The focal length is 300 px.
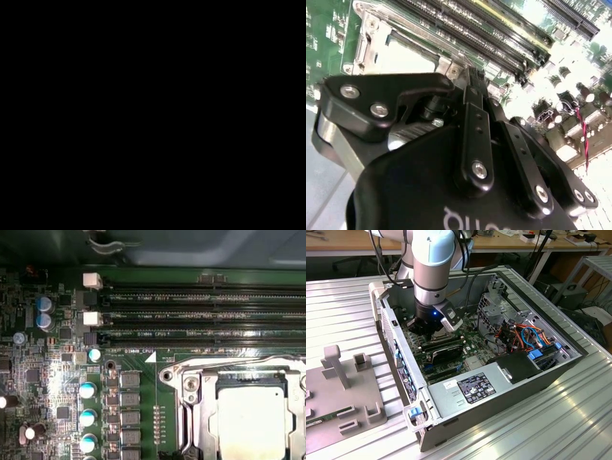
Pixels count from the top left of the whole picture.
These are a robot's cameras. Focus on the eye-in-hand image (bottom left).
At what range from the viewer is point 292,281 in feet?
0.60

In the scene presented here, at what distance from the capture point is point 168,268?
179 mm

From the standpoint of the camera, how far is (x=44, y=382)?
0.17m

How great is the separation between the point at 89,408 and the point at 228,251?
116 mm

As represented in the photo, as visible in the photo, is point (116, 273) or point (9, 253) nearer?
point (9, 253)

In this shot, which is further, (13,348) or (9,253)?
(13,348)

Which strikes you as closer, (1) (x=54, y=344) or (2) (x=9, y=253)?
(2) (x=9, y=253)

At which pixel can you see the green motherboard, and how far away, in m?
(52, 373), 0.167 m

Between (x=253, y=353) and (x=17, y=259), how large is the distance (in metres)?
0.14

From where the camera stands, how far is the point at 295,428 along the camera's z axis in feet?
0.55

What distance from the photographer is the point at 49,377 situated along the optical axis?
16.7 cm

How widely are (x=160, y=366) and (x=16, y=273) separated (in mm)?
98

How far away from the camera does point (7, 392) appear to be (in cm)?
16.4

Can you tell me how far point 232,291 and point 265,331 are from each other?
0.03 metres

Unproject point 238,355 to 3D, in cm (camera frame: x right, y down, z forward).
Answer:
(5.1, 0.7, 17.5)

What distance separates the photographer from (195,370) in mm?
171

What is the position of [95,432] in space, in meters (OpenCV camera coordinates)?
(-0.033, 0.050, 0.166)

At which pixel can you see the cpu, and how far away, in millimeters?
[250, 422], 165 millimeters

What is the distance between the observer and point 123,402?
0.16 meters
